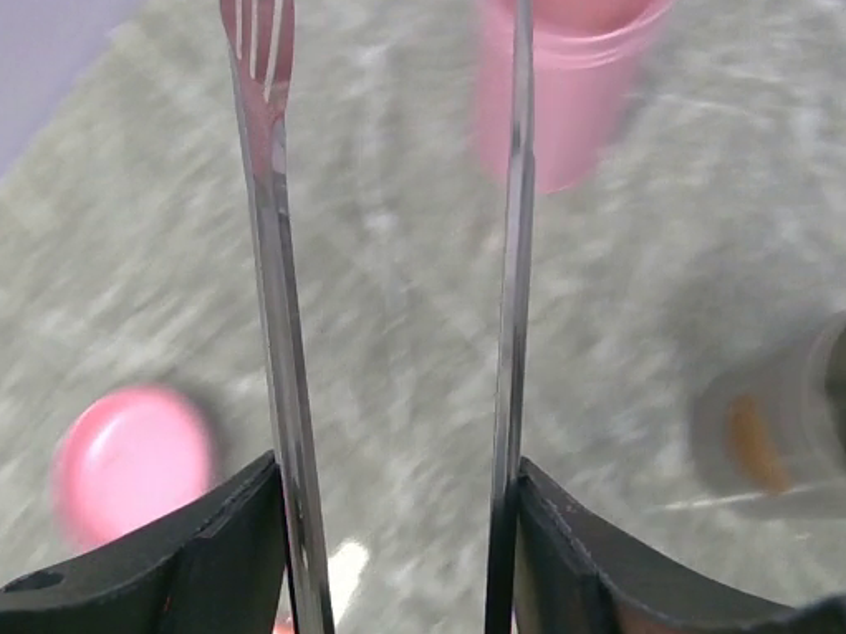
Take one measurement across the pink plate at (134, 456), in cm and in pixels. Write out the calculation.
True span ≈ 10.5 cm
Opposite edges: (55, 496), (203, 422)
Apparent span = √((203 - 55)² + (496 - 422)²) = 165 px
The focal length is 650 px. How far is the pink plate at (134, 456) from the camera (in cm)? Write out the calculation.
Depth = focal length · true span / apparent span = 650 · 10.5 / 165 = 41.4 cm
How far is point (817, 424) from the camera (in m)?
0.287
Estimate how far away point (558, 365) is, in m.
0.453
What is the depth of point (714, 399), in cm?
40.6
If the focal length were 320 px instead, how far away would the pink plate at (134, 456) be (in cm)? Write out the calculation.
Depth = focal length · true span / apparent span = 320 · 10.5 / 165 = 20.4 cm
